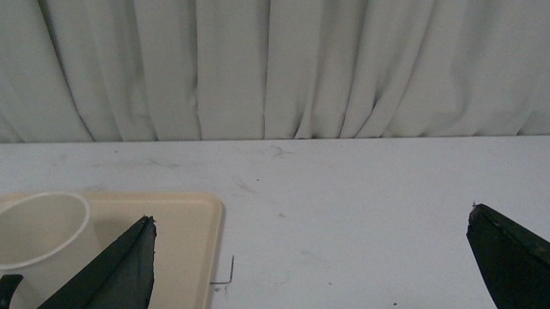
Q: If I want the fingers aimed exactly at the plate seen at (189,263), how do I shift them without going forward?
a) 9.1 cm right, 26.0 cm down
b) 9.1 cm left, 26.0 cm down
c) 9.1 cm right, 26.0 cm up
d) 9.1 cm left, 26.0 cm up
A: b
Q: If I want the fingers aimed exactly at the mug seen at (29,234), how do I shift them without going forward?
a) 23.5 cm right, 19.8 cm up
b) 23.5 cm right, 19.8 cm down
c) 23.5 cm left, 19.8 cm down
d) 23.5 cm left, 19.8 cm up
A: c
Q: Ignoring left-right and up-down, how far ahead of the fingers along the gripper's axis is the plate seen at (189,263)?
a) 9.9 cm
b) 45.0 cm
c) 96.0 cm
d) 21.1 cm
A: d
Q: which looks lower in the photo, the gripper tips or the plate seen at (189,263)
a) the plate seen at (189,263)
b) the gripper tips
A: a
